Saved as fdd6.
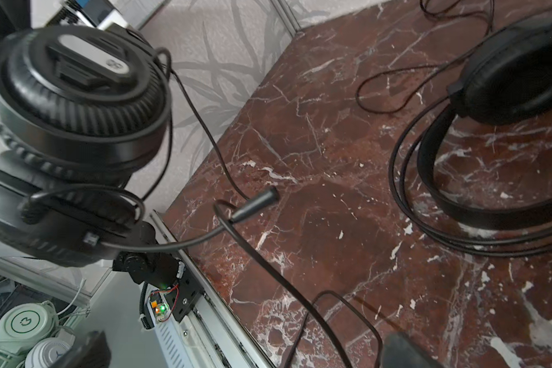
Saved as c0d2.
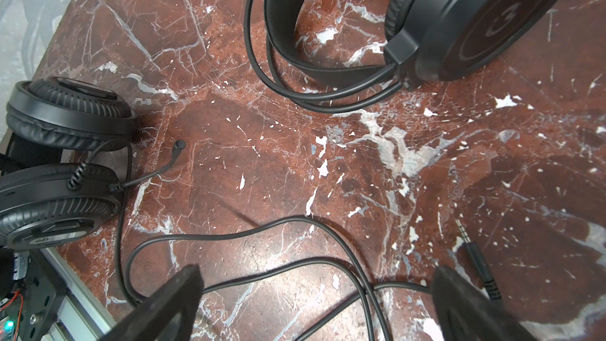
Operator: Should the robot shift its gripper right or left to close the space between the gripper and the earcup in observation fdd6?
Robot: right
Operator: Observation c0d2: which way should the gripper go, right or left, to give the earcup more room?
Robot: right
